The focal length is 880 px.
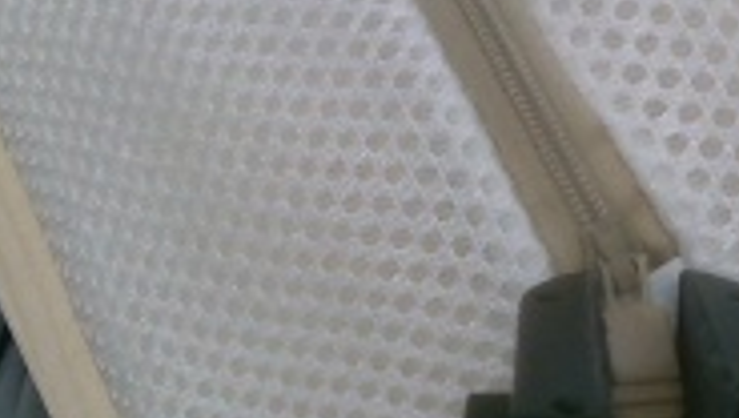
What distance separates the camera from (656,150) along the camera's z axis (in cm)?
11.2

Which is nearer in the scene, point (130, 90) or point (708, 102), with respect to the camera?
point (708, 102)

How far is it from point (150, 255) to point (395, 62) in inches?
1.87

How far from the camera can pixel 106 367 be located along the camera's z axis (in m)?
0.145

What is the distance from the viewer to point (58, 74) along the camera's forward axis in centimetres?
16.1

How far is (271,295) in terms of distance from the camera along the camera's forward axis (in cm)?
12.5

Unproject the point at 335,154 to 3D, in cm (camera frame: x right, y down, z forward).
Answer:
(-0.4, -0.7, 12.4)

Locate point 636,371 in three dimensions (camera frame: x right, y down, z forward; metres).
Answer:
(0.029, 0.018, 0.092)

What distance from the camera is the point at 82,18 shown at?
0.522 feet

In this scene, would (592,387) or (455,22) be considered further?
(455,22)

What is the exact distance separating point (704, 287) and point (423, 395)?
0.126ft

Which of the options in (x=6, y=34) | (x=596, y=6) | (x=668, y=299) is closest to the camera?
(x=668, y=299)

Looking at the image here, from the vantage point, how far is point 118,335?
0.464ft

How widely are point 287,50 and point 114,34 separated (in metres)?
0.035

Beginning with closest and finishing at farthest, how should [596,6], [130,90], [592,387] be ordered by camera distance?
[592,387], [596,6], [130,90]

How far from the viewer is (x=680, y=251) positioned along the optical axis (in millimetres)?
107

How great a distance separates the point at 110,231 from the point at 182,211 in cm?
1.6

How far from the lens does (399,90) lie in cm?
12.4

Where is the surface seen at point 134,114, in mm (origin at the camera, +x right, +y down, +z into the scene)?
(-35, -14, 148)

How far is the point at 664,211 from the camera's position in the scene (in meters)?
0.109

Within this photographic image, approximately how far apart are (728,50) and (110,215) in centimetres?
9.7

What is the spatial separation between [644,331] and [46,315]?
0.331 ft
